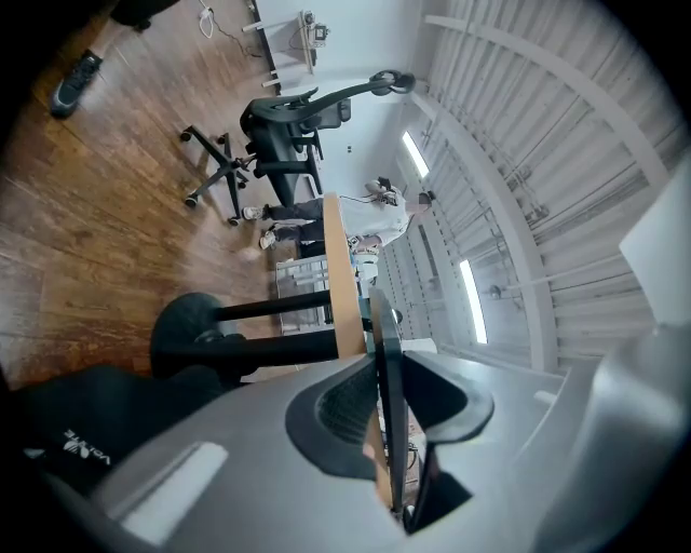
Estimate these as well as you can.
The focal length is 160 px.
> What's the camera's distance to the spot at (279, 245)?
1.736 m
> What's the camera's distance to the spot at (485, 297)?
2.313 m
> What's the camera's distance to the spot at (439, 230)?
3.370 m
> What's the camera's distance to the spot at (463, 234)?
2.636 m
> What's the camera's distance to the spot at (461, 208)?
2.530 m
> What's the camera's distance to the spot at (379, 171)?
4.377 m
